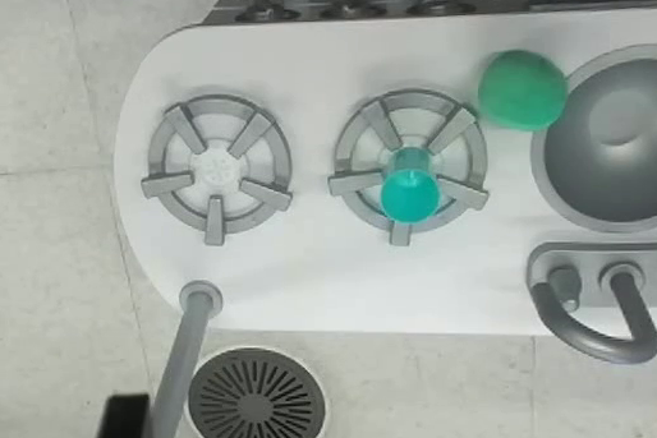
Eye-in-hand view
> If the toy at (523, 92) were picked up and set down at the sink at (646, 142), which way would it have moved across the image: left or right?
right
> hey, in this photo is the spoked burner at (355, 139) on the left or right side of the toy at (523, 92)?
left
> The gripper's maximum opening is 20 centimetres. Is the toy at (523, 92) too wide to go between the fingers? Answer yes or no.
No.
